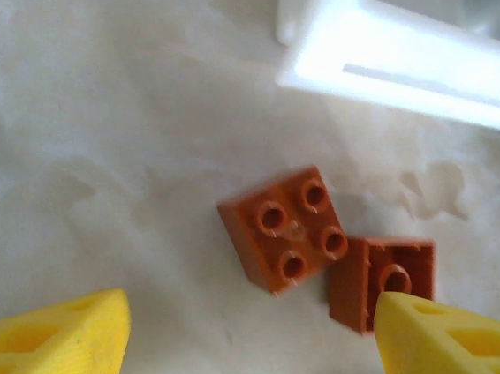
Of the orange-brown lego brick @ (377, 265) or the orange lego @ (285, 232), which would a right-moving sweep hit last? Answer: the orange-brown lego brick
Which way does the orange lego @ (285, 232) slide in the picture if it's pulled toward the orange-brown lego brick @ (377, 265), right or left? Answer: right
